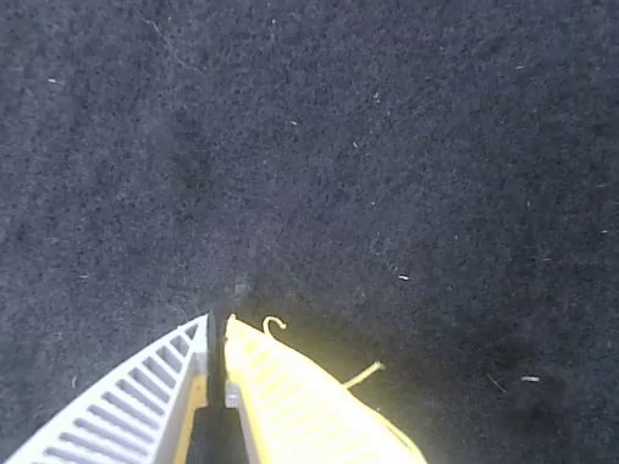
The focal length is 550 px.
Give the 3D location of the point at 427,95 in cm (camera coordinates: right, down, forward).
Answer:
(2.9, -3.4, 14.1)

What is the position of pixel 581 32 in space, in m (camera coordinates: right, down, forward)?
(0.069, -0.051, 0.148)

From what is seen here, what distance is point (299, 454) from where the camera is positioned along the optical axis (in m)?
0.08

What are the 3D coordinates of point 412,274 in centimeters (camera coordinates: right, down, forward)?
(2.5, 1.0, 13.7)

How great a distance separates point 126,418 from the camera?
0.09 m

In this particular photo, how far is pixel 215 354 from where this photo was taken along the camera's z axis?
0.420 ft

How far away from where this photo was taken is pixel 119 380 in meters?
0.10

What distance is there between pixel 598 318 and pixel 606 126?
0.05 metres

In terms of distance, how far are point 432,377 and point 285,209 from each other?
5.4 cm

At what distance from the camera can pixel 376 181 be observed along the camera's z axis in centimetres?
13.8

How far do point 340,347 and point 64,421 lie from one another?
67 mm

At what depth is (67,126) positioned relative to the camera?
12.9cm

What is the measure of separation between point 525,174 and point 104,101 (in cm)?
10.5

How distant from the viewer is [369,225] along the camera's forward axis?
5.38 inches

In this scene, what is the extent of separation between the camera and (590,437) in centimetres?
14.1

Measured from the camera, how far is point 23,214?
12.6 centimetres

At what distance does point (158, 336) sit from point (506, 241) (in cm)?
8.8

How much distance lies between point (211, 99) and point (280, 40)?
0.02 m
